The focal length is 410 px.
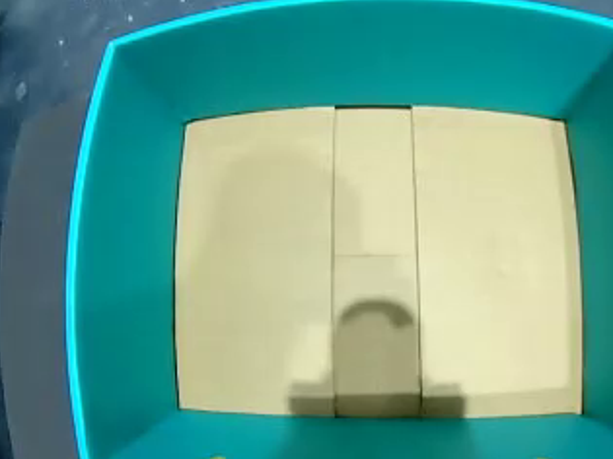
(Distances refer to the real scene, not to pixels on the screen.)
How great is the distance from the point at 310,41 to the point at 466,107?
0.495ft

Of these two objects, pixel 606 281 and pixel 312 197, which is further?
pixel 312 197

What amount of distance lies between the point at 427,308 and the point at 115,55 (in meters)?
0.31

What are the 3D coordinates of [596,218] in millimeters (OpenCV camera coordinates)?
(224, -19, 268)

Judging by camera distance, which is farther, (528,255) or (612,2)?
(612,2)

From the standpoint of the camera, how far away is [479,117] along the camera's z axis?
33.4 cm

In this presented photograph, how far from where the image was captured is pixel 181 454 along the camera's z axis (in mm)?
235

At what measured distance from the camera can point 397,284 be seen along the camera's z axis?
1.045ft

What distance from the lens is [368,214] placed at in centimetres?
33.5

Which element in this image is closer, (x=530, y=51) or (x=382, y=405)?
(x=530, y=51)

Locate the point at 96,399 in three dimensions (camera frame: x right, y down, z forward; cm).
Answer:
(-14.4, 9.9, 22.9)

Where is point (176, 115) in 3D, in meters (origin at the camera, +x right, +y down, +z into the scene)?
(-0.125, -0.110, 0.368)

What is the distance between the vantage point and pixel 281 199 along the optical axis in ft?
1.15

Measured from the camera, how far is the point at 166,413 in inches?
12.33

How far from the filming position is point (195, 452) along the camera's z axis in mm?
240

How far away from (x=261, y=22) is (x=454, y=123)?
0.18 m

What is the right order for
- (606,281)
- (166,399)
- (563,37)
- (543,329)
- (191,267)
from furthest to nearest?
(191,267)
(166,399)
(543,329)
(606,281)
(563,37)

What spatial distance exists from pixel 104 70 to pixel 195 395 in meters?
0.27

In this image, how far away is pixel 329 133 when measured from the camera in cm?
35.5

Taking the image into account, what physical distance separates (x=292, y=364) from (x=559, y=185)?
276 mm

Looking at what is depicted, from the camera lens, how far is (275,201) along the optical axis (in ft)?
1.16

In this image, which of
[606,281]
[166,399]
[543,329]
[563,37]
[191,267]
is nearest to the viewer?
[563,37]

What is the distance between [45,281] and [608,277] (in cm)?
54.1
